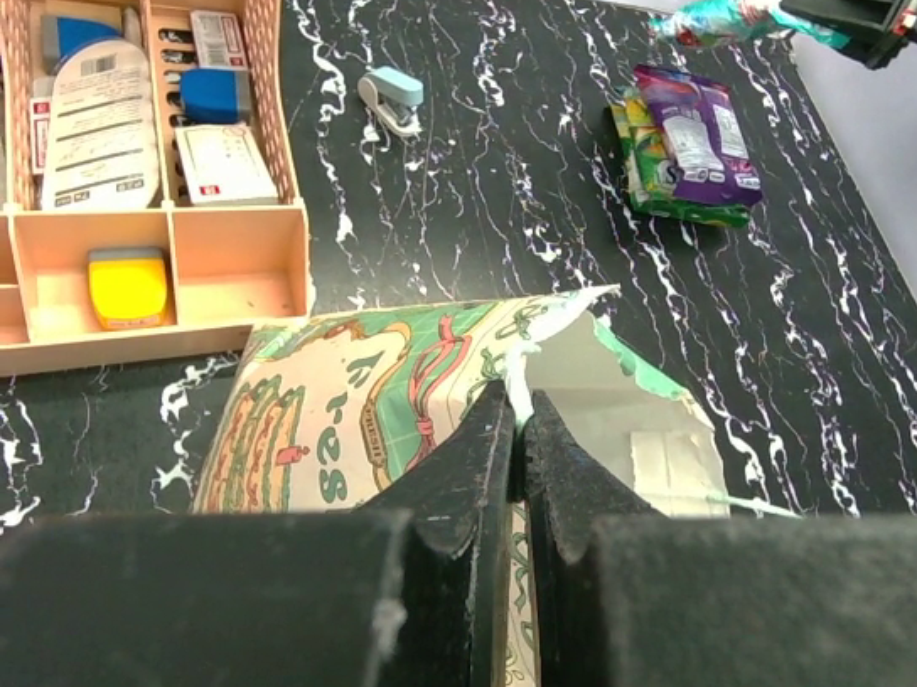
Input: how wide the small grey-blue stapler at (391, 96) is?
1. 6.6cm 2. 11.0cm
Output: 1
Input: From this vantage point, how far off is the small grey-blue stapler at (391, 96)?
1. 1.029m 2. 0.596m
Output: 2
